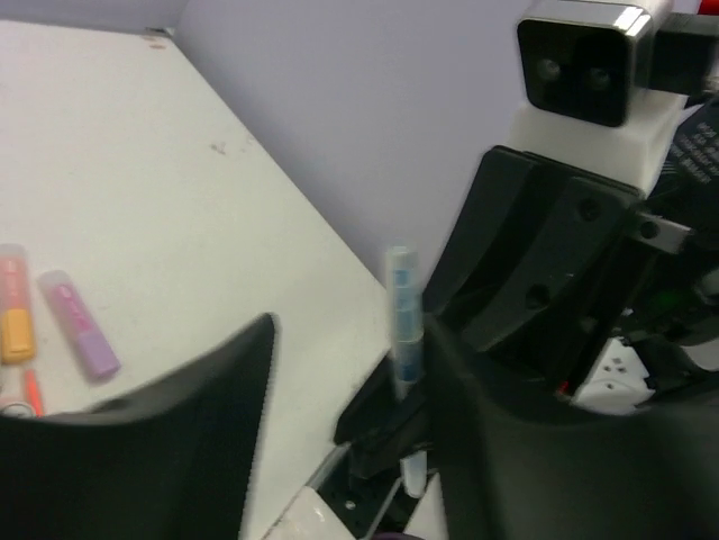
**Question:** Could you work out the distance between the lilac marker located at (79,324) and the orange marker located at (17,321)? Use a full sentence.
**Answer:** Taking depth into account, the lilac marker located at (79,324) and the orange marker located at (17,321) are 4.5 cm apart.

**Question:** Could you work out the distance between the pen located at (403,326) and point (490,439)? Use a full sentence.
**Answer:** Taking depth into account, the pen located at (403,326) and point (490,439) are 6.8 cm apart.

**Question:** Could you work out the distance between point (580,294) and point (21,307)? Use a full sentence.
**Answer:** Taking depth into account, point (580,294) and point (21,307) are 44.1 cm apart.

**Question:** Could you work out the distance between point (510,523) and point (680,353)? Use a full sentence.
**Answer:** Taking depth into account, point (510,523) and point (680,353) are 48.2 cm apart.

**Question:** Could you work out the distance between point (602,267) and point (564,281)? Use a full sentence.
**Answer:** Taking depth into account, point (602,267) and point (564,281) are 1.9 cm apart.

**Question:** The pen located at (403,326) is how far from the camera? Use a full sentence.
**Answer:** Judging by eye, the pen located at (403,326) is 13.8 cm from the camera.

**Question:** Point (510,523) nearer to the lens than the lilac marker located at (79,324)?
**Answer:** yes

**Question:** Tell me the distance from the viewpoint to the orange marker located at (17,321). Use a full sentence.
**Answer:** The orange marker located at (17,321) is at a depth of 37.0 cm.

